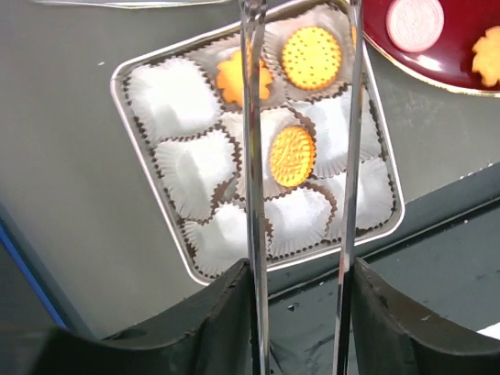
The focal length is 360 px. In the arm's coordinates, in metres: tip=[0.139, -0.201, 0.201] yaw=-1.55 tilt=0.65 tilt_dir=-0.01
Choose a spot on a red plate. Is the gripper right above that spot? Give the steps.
Red plate: at (443, 66)
Where the gripper would land: (298, 201)
Error right in the image: about 0.122 m
Error up in the image: about 0.110 m
Image right, in the arm's axes = (cos(yaw), sin(yaw)) = (cos(-1.55), sin(-1.55)) = (0.021, -1.000)
Image up, in the arm's axes = (-sin(yaw), cos(yaw)) = (1.000, 0.021)
Move = error right * image right + error up * image up = 0.122 * (0.021, -1.000) + 0.110 * (1.000, 0.021) = (0.113, -0.120) m
Target = tip + move = (0.139, -0.201) + (0.113, -0.120) = (0.252, -0.321) m
Length of the move = sqrt(0.113^2 + (-0.120)^2) = 0.165 m
Lined up (within 0.02 m)? 0.165 >= 0.02, so no
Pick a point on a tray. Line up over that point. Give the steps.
Tray: at (127, 68)
Where the gripper would land: (298, 201)
Error right in the image: about -0.126 m
Error up in the image: about 0.104 m
Image right, in the arm's axes = (cos(yaw), sin(yaw)) = (cos(-1.55), sin(-1.55)) = (0.021, -1.000)
Image up, in the arm's axes = (-sin(yaw), cos(yaw)) = (1.000, 0.021)
Move = error right * image right + error up * image up = -0.126 * (0.021, -1.000) + 0.104 * (1.000, 0.021) = (0.101, 0.128) m
Target = tip + move = (0.139, -0.201) + (0.101, 0.128) = (0.240, -0.073) m
Length of the move = sqrt(0.101^2 + 0.128^2) = 0.163 m
Lined up to begin with (within 0.02 m)? 0.163 >= 0.02, so no
